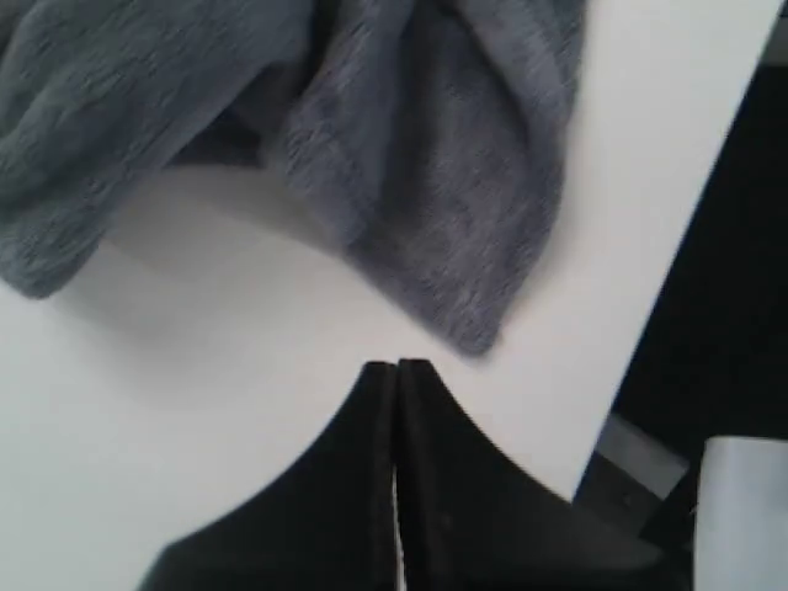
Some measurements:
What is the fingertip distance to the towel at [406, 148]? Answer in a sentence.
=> The towel at [406, 148] lies roughly 147 mm from the fingertips.
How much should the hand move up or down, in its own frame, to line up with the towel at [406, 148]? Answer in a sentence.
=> The gripper's vertical error to the towel at [406, 148], expressed in its own frame, is 32 mm up.
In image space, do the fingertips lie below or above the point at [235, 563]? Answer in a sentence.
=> The fingertips appear above the point at [235, 563] in the photo.
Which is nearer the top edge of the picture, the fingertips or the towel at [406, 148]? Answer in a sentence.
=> The towel at [406, 148] is nearer the top of the picture than the fingertips.
